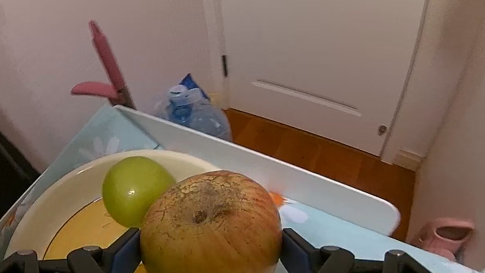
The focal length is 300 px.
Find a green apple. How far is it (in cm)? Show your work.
Position in the image: (135, 190)
Edges: (109, 215), (155, 161)
Apparent size = √((155 − 109)² + (215 − 161)²) = 71 px
Real size ≈ 5.1 cm
Distance = focal length × real size / apparent size = 300 × 5.1 / 71 = 21.5 cm
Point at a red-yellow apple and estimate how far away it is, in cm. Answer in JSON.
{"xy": [210, 236], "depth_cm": 11.0}
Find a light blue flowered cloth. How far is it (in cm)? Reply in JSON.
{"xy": [345, 232], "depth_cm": 21.0}
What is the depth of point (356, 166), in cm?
118.8
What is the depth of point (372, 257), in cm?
19.4
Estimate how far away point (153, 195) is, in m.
0.203
